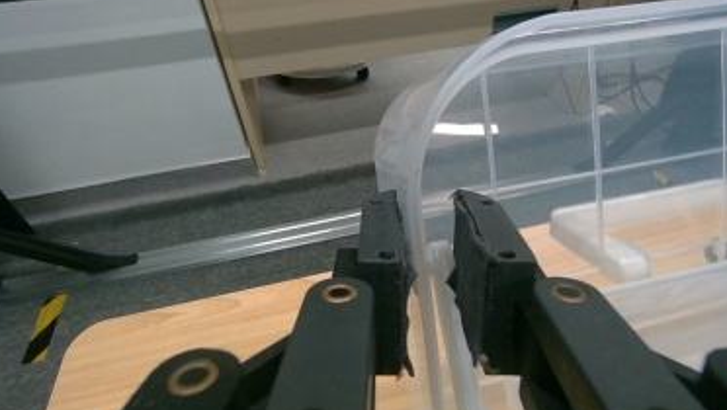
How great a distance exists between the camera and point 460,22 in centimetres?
123.9

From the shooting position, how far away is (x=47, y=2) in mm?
985

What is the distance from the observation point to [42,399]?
92.5 centimetres

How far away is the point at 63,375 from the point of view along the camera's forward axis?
0.318 metres

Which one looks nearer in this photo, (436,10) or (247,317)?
(247,317)

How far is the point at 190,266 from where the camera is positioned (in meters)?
1.161

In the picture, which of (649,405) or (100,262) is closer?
(649,405)

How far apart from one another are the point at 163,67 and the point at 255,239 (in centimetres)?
51.5

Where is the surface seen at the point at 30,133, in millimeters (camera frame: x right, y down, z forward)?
(-896, -192, 1177)

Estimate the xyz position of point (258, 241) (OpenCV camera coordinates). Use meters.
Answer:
(-0.292, 0.101, 1.205)

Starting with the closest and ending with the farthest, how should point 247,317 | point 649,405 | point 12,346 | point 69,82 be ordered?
point 649,405, point 247,317, point 12,346, point 69,82

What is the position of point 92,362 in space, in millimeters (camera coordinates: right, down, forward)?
(-202, 117, 325)

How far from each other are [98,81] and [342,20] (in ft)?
2.156

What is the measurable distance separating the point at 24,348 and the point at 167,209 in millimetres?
483

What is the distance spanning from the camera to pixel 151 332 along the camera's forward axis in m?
0.339

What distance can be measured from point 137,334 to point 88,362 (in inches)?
1.40

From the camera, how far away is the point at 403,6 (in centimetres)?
117.6

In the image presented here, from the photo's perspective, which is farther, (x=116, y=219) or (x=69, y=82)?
(x=116, y=219)

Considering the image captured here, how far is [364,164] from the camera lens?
4.663 feet

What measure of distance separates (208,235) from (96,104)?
453 mm

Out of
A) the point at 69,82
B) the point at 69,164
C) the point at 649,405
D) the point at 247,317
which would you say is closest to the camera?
the point at 649,405

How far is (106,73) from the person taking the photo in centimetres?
111.2

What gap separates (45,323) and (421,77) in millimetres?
1517
